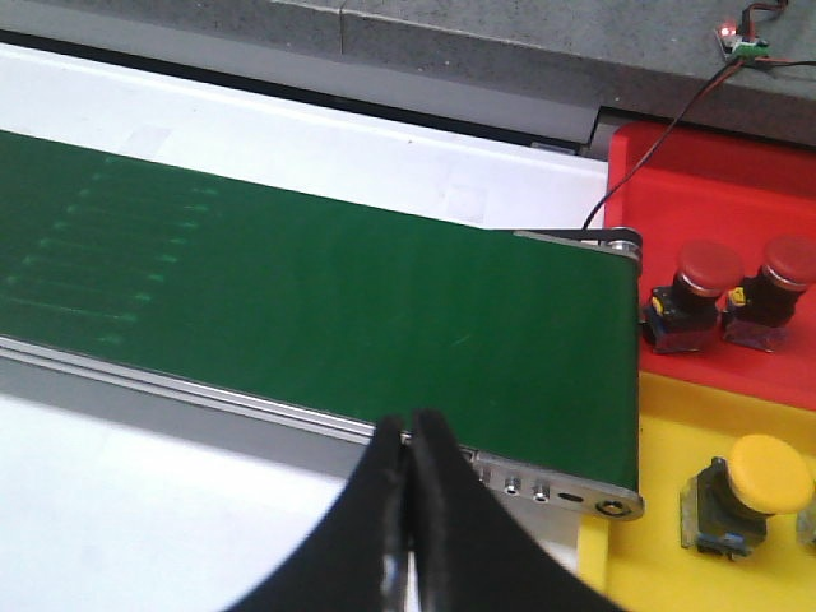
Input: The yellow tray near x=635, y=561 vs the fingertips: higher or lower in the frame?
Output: lower
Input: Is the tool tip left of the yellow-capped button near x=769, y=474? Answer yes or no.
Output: yes
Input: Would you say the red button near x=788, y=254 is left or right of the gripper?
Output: right
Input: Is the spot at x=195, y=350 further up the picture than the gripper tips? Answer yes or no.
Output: yes
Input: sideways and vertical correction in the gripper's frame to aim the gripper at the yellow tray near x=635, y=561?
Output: right by 12 centimeters / down by 18 centimeters
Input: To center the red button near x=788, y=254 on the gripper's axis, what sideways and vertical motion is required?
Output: right by 23 centimeters / down by 4 centimeters
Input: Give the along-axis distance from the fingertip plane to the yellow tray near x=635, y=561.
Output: about 17 centimeters
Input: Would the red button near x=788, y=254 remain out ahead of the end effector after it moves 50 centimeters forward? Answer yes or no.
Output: no
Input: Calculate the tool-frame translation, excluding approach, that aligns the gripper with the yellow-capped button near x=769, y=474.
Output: right by 16 centimeters / down by 11 centimeters
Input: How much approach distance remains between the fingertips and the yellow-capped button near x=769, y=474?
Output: about 15 centimeters
